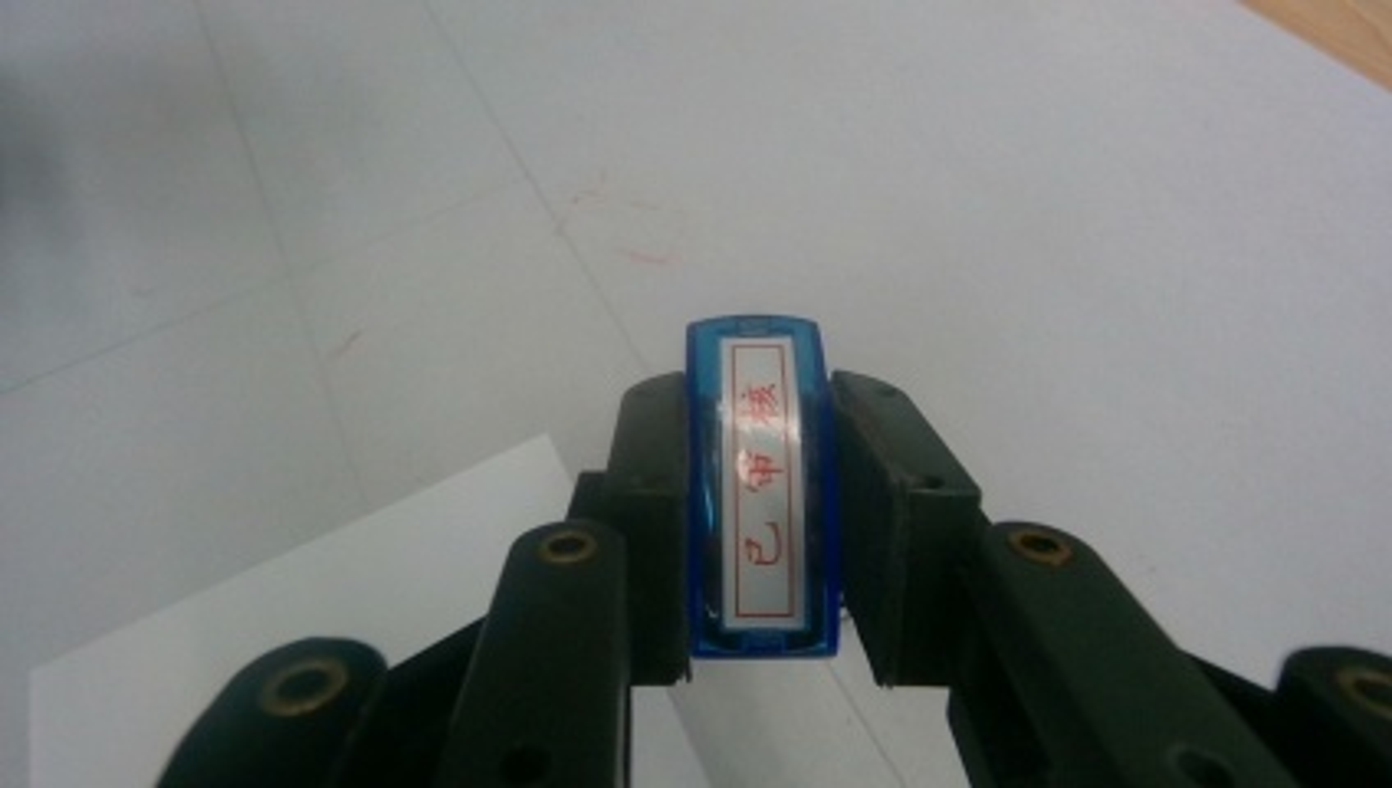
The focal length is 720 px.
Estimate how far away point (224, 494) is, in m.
0.21
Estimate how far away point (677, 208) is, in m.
0.26
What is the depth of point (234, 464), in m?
0.21
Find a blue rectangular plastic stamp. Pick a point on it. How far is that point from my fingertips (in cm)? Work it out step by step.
Where the fingertips would meet: at (751, 434), depth ≈ 11.2 cm
Blue rectangular plastic stamp: at (766, 549), depth ≈ 8.7 cm
Ahead = object depth - fingertip depth = 8.7 - 11.2 = -2.5 cm
Right of the fingertips ≈ 0.0 cm
Down from the fingertips ≈ 1.3 cm
Straight-line distance = √(ahead² + right² + down²) = √((-2.5)² + 0.0² + 1.3²) = 2.8 cm
